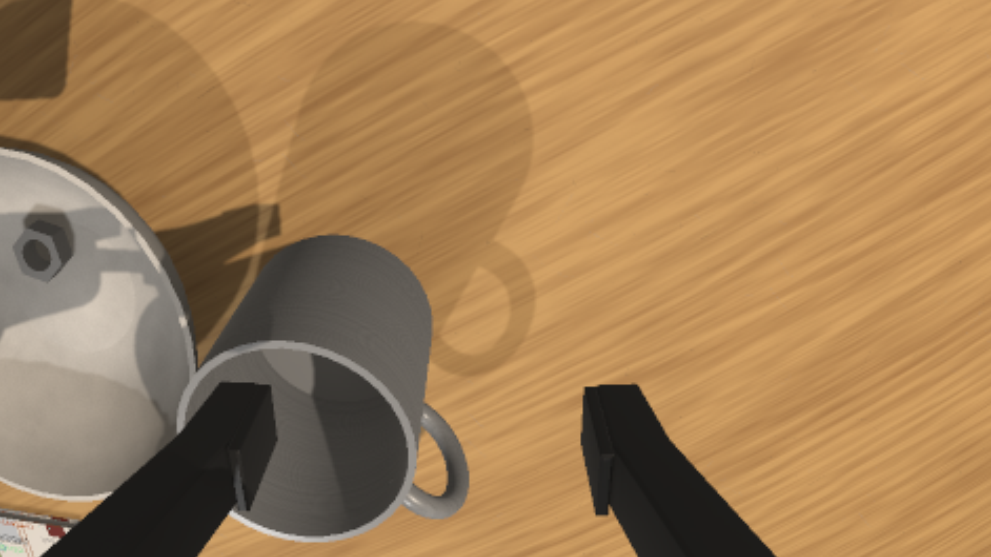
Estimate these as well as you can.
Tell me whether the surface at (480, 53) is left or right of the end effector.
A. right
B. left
A. right
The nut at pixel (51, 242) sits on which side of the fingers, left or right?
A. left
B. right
A. left
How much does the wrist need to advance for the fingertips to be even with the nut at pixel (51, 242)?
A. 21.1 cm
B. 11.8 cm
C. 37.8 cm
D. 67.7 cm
A. 21.1 cm
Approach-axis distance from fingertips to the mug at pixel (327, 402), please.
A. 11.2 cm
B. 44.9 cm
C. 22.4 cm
C. 22.4 cm
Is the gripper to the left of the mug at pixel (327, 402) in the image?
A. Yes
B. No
B. No
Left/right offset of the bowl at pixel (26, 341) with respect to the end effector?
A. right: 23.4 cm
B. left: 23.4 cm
B. left: 23.4 cm
